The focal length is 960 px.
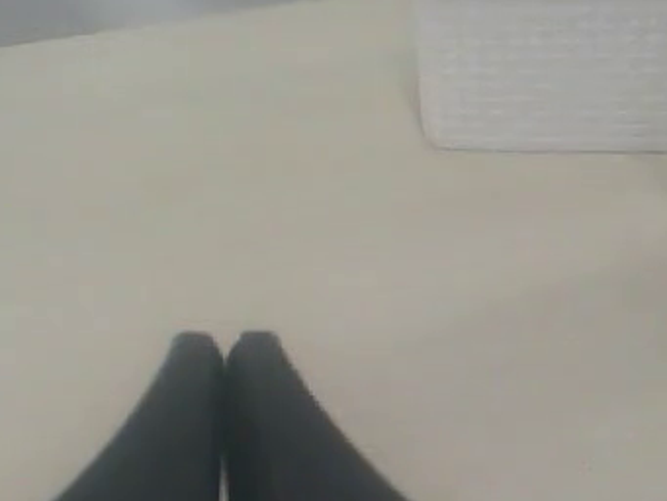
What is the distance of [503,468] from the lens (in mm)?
346

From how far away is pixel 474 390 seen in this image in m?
0.37

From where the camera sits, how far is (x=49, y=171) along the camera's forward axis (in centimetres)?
51.5

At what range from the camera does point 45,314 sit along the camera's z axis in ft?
1.38

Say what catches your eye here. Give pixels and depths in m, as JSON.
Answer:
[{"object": "basket", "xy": [626, 14], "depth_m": 0.436}]

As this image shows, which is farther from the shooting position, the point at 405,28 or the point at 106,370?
the point at 405,28

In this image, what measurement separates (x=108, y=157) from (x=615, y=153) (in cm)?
26.5

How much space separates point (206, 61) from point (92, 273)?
21.7 cm

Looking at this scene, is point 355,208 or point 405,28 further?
point 405,28

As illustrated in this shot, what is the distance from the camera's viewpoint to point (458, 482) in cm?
34.2

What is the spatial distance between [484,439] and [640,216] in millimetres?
154

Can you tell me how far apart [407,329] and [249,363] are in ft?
0.98

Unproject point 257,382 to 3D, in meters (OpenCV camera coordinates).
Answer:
(-0.008, 0.014, 0.101)

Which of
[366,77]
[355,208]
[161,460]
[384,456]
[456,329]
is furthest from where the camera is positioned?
[366,77]

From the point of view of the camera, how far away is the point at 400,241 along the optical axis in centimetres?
44.9

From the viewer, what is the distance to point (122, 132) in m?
0.55

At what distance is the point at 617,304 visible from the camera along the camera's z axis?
1.342ft

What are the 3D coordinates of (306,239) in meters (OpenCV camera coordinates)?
(-0.013, -0.005, 0.453)
